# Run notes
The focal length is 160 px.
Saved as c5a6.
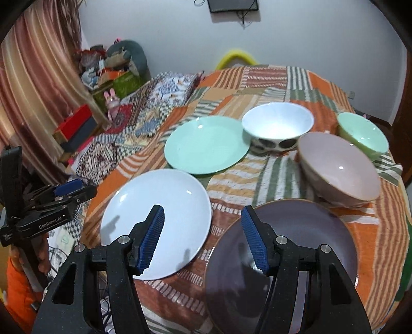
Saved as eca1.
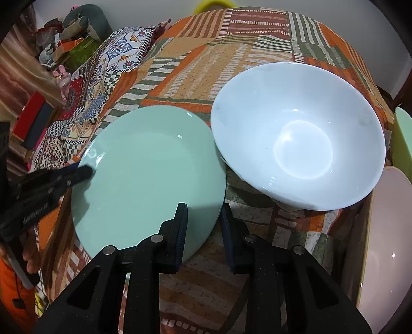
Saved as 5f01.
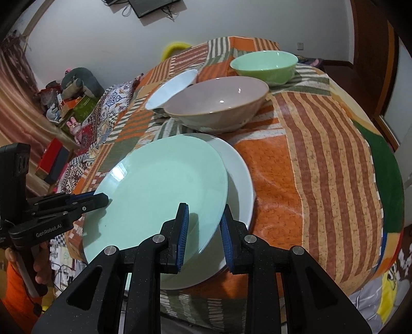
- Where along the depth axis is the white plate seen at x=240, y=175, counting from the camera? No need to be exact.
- 16 centimeters.
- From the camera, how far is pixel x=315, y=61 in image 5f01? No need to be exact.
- 85 centimeters.
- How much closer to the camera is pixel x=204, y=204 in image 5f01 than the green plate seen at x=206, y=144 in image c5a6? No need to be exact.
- 21 centimeters.
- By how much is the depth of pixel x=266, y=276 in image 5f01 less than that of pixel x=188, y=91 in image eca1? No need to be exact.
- 14 centimeters.
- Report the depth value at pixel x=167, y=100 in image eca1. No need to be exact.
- 19 centimeters.
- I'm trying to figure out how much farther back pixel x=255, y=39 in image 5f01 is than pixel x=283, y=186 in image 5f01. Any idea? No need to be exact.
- 37 centimeters.
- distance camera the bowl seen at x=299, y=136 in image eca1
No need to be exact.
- 13 centimeters.
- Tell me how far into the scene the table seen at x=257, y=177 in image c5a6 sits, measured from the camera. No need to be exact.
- 23 centimeters.
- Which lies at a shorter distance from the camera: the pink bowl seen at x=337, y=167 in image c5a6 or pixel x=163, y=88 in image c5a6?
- The pink bowl seen at x=337, y=167 in image c5a6.
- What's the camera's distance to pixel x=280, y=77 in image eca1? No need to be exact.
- 12 centimeters.
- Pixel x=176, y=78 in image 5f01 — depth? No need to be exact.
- 36 centimeters.
